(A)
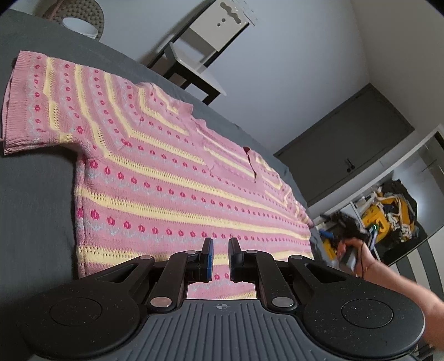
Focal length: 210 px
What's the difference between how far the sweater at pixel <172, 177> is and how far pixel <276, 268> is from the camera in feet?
0.5 feet
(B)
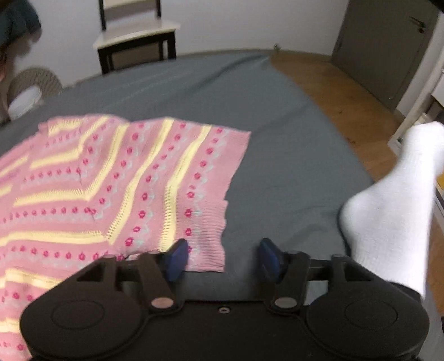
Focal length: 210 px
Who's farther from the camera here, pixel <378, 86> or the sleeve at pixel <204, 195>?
Pixel <378, 86>
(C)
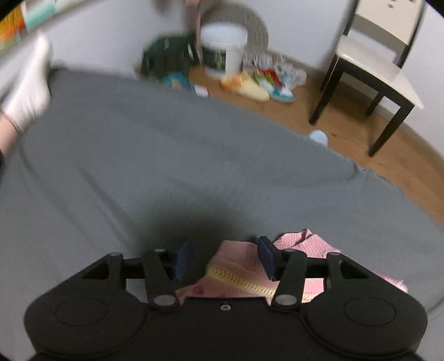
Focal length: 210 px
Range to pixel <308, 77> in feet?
3.4 feet
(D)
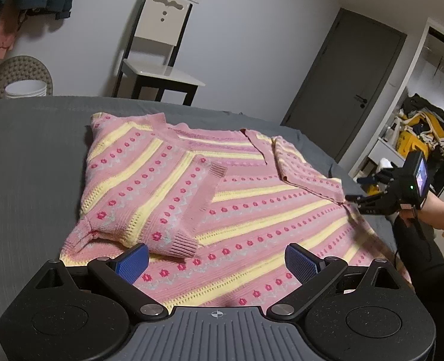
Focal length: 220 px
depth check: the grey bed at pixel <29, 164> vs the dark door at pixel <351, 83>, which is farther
The dark door
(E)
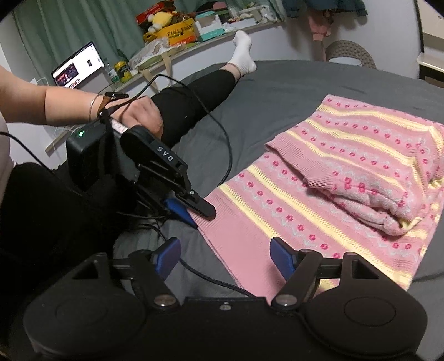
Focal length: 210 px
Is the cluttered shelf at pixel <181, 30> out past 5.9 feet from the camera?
No
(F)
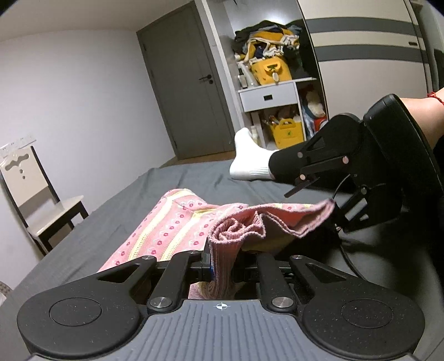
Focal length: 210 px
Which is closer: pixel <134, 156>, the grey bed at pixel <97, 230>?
The grey bed at pixel <97, 230>
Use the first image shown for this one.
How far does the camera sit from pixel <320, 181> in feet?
7.3 feet
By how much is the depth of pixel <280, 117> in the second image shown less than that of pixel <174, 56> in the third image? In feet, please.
1.7 feet
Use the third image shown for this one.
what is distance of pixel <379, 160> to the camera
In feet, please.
2.7 feet
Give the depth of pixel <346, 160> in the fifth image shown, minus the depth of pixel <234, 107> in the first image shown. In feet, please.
-5.5 feet
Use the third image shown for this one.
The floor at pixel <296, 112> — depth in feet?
3.0 feet
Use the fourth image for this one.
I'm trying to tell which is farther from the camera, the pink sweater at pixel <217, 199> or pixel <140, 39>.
Pixel <140, 39>
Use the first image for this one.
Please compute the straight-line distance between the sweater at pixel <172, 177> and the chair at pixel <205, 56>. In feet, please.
4.9 feet
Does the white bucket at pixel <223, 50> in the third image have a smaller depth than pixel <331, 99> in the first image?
Yes
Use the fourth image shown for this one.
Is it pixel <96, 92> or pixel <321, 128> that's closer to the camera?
Pixel <96, 92>
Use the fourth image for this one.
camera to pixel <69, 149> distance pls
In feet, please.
0.7 feet
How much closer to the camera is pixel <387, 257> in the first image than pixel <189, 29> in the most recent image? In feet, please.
1.6 feet
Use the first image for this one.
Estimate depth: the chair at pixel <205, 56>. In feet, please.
4.3 feet
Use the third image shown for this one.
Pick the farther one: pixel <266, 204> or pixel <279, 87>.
Pixel <279, 87>
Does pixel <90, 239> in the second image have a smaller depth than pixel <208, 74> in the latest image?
Yes
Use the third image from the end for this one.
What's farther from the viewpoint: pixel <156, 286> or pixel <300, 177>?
Pixel <300, 177>
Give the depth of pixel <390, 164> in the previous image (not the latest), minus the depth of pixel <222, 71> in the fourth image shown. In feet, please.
-5.2 feet
